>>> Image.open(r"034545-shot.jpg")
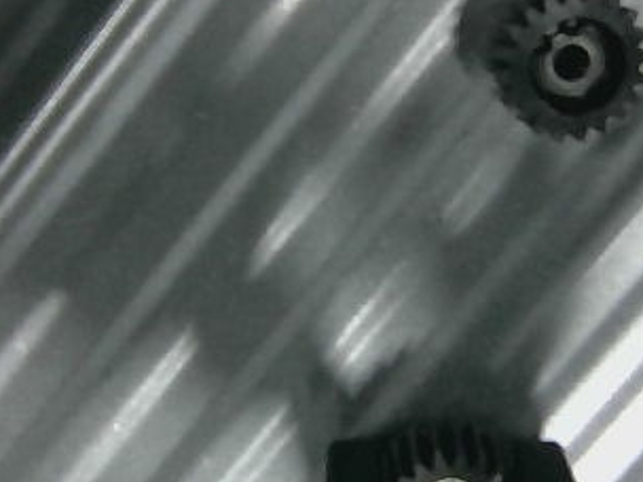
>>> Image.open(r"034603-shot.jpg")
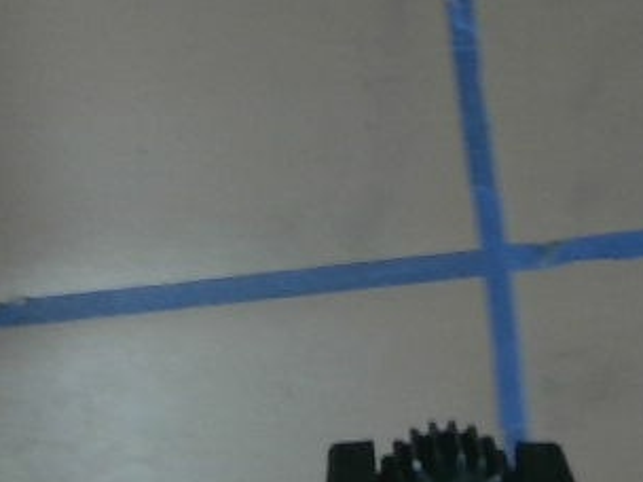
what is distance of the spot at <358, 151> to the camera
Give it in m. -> 0.336
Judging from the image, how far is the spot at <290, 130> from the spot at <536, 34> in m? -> 0.090
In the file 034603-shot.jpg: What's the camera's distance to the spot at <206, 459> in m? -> 0.358
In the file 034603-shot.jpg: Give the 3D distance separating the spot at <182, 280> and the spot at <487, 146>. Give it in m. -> 0.115
